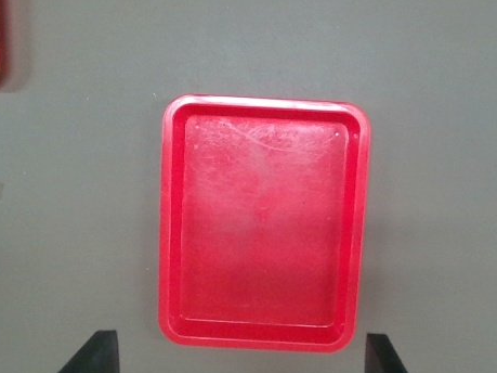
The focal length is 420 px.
the red tray seen at (263, 177) how wide
Roughly is fine. Spell it out.
Twenty-six centimetres
What's the camera's distance to the red tray seen at (263, 177)? Roughly is fine. Spell it out.
Fifty-seven centimetres
